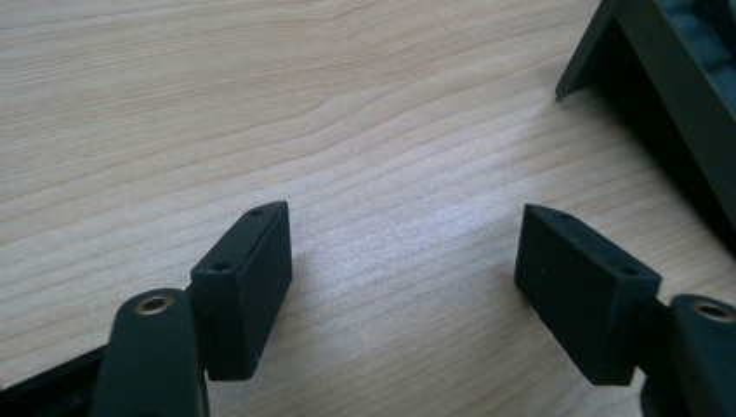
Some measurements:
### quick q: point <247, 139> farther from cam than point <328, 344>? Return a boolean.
true

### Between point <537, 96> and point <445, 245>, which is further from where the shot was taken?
Point <537, 96> is the more distant one.

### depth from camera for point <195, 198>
The depth is 4.8 inches.

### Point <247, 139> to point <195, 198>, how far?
Around 1.1 inches.

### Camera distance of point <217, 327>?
Close to 2.6 inches.

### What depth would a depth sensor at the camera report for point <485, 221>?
Roughly 4.7 inches from the viewpoint.

